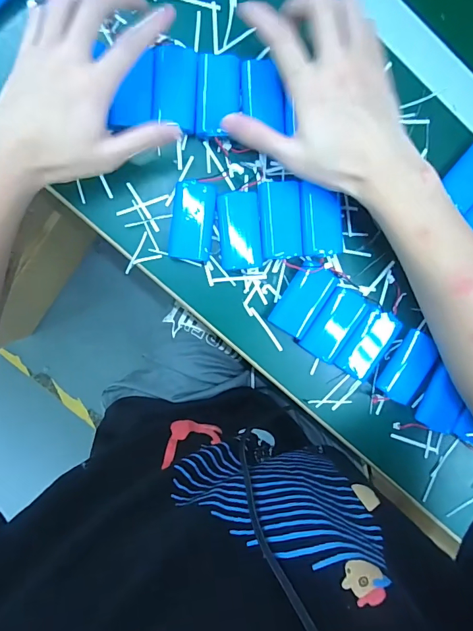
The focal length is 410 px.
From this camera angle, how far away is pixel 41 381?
42.20 inches

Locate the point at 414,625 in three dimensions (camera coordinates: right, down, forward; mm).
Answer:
(95, 165, 219)

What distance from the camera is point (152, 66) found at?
35.2 centimetres

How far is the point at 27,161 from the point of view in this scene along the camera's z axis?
1.008ft

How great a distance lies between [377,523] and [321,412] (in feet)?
0.369

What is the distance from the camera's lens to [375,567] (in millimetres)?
246

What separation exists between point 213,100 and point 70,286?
2.577ft

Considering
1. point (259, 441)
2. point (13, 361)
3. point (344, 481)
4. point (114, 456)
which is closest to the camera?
point (344, 481)

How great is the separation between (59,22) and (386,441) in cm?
44.8

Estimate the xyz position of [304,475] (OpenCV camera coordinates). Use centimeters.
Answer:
(5.9, 14.0, 35.9)

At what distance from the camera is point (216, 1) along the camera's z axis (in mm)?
363

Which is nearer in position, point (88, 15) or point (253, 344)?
point (88, 15)

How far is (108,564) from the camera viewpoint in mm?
250

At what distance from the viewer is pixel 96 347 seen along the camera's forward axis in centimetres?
106.8

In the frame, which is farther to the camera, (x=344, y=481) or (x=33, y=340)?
(x=33, y=340)

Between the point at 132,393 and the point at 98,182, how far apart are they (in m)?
0.319

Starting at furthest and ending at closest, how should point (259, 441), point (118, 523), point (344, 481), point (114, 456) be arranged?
1. point (259, 441)
2. point (114, 456)
3. point (344, 481)
4. point (118, 523)

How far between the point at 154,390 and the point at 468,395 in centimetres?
36.9

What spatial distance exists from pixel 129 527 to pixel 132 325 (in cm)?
78.0

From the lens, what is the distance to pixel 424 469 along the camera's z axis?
41.2cm

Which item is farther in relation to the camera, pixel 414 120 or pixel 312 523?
pixel 414 120

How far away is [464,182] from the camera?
38.5cm

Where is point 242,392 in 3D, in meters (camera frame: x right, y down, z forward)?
(0.008, 0.107, 0.567)
